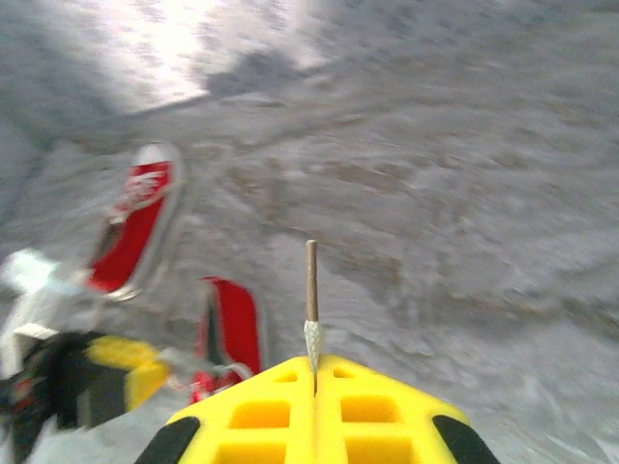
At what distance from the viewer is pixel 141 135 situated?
2.261 feet

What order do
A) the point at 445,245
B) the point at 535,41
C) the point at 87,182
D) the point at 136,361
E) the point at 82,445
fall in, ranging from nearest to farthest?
the point at 136,361 → the point at 445,245 → the point at 82,445 → the point at 535,41 → the point at 87,182

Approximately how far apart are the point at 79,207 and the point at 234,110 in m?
0.314

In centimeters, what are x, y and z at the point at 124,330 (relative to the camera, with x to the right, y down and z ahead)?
(-23.6, 12.3, 47.4)

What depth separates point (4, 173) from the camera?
760 mm

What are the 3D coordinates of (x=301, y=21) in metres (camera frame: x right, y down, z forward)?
(-0.014, -0.311, 0.554)

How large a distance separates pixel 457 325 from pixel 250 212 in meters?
0.289

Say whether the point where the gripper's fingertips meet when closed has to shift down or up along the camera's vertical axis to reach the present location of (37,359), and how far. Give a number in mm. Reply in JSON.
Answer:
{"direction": "down", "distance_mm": 53}

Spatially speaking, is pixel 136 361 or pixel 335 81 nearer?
pixel 136 361

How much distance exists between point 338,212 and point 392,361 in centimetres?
18.2

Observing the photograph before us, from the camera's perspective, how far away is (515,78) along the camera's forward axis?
1.507ft

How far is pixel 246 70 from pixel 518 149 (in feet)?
1.458

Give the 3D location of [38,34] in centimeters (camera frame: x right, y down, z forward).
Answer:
(-45.1, -32.8, 61.9)

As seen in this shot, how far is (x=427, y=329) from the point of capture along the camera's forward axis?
34.9cm

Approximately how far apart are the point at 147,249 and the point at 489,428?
0.434 m

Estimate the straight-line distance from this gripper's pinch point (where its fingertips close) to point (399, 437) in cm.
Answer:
3.7

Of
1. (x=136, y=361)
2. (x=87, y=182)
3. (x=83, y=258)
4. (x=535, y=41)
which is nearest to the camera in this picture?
(x=136, y=361)

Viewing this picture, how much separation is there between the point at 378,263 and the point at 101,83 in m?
0.625

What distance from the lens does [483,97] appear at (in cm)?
46.2

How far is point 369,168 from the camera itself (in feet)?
1.532

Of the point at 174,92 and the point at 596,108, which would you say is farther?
the point at 174,92

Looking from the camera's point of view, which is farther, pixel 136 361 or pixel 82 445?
pixel 82 445

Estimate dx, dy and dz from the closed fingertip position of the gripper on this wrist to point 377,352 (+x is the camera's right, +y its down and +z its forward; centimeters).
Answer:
(6.2, 7.7, 26.1)

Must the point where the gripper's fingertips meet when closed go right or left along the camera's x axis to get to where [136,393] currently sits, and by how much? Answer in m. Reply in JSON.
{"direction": "left", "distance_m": 0.138}

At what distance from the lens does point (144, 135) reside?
68.6 cm

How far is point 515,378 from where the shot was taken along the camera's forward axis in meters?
0.306

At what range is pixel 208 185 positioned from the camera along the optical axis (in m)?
0.557
